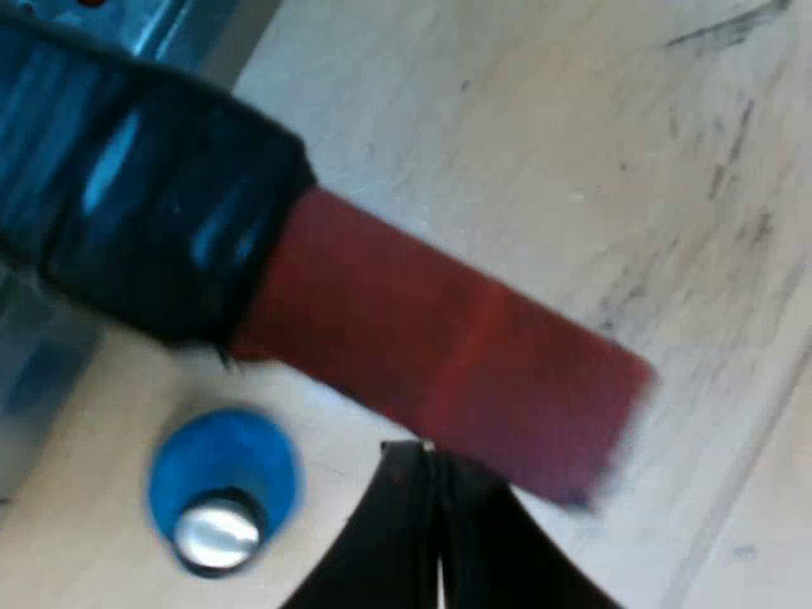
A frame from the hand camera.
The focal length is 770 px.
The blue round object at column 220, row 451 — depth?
25.7cm
